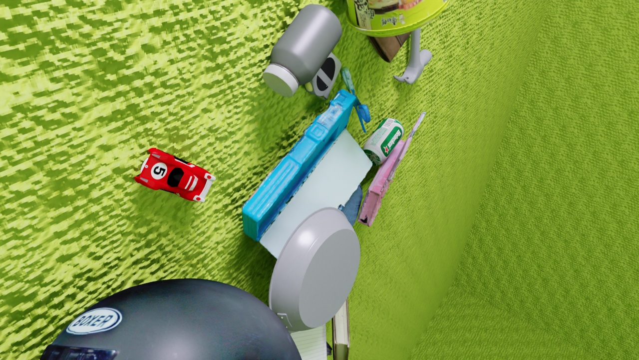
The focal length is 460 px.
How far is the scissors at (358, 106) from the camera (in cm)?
72.7
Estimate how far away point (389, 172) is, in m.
0.92
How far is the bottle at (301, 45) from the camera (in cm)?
55.3
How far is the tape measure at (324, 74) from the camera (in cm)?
65.5
